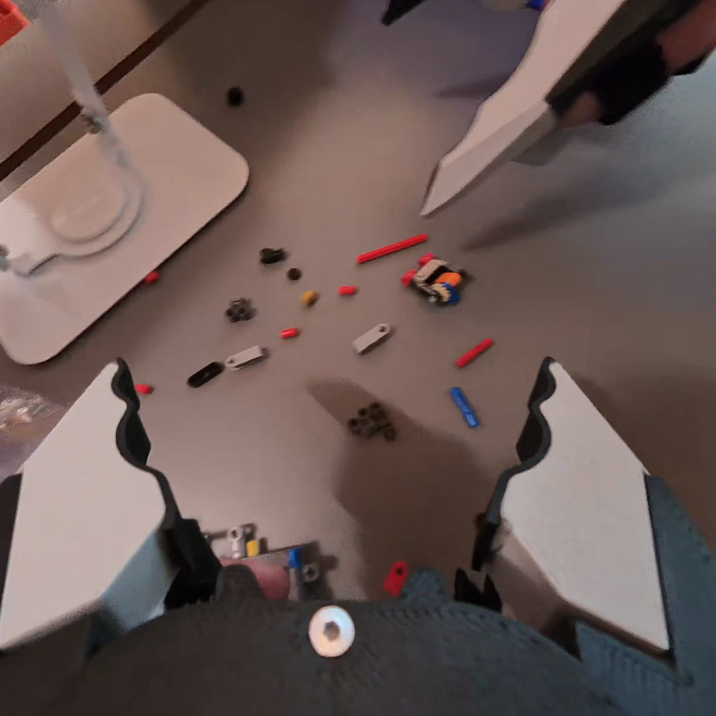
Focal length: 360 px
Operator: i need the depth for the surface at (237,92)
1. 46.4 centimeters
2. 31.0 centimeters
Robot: 2. 31.0 centimeters
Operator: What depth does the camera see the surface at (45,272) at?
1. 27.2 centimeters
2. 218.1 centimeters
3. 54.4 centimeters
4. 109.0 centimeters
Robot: 1. 27.2 centimeters
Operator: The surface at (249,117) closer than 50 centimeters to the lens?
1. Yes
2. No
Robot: 1. Yes
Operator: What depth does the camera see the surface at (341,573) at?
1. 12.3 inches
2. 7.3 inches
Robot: 2. 7.3 inches
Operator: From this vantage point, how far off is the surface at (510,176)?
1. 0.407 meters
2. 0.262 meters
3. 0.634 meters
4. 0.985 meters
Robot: 2. 0.262 meters
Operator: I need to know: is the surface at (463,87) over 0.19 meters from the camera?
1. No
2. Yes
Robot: 2. Yes
